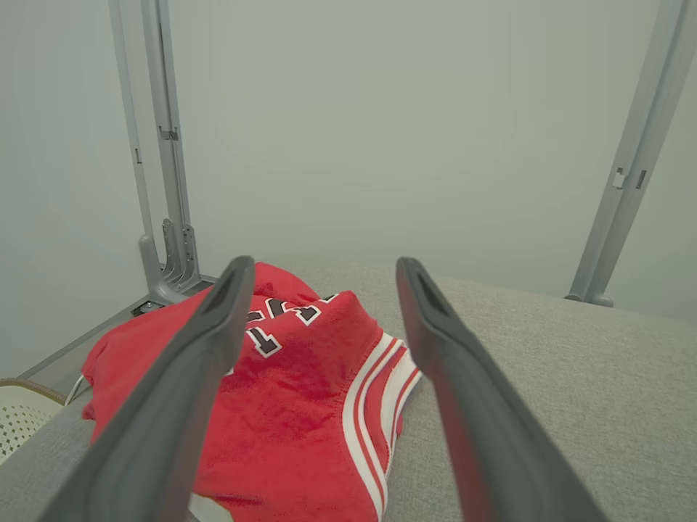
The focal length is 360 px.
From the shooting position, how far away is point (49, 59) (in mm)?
552

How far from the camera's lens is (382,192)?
79.9cm

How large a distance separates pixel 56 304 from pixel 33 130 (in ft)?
1.155

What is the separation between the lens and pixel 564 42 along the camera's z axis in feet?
2.004

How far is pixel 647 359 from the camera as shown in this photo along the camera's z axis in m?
0.378

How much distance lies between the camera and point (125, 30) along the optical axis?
695 millimetres

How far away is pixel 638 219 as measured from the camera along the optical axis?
2.306ft

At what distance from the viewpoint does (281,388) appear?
0.733 ft

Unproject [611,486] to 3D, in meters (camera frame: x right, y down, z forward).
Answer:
(0.178, 0.153, 0.252)

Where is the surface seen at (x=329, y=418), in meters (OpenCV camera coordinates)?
(-0.013, 0.104, 0.235)

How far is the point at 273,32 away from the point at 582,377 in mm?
796

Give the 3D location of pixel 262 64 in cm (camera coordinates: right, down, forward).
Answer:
(-18.8, -43.7, 75.3)

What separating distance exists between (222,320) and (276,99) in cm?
80.6

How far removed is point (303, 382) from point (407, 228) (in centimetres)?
63.0

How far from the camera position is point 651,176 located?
2.195ft

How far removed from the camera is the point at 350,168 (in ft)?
2.615

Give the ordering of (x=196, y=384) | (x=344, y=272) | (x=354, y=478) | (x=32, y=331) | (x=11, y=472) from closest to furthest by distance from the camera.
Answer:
1. (x=196, y=384)
2. (x=354, y=478)
3. (x=11, y=472)
4. (x=344, y=272)
5. (x=32, y=331)

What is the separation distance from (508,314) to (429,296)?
1.271 feet

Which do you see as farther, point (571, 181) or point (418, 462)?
point (571, 181)

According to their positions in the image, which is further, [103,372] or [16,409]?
[16,409]

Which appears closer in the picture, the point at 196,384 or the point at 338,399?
the point at 196,384

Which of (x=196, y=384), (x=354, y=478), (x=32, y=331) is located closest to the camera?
(x=196, y=384)

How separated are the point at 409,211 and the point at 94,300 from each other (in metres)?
0.758
